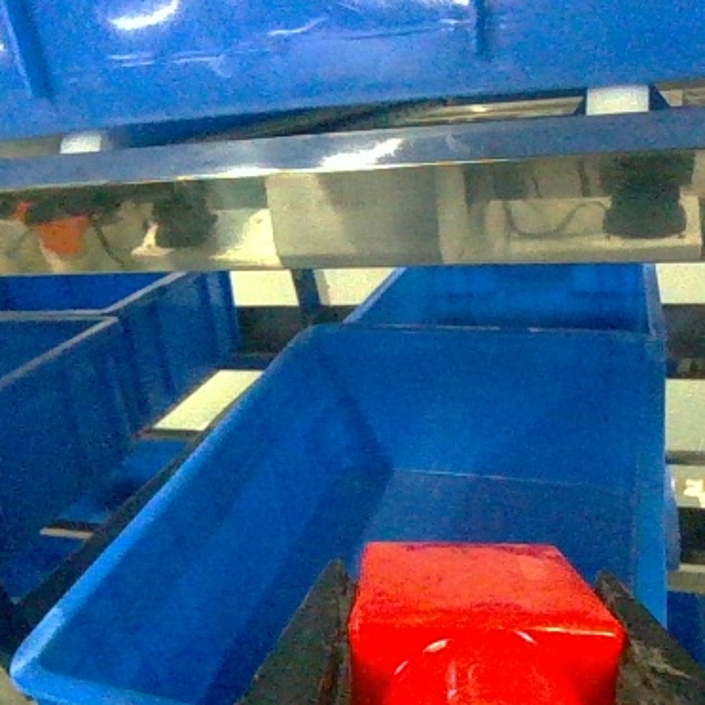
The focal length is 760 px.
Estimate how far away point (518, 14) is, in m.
0.271
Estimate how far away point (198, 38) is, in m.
0.310
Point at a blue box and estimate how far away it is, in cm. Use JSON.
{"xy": [50, 38], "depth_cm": 32.9}
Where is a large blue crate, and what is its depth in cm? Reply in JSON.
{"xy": [378, 433], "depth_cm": 78.1}
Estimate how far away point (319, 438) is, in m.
0.743
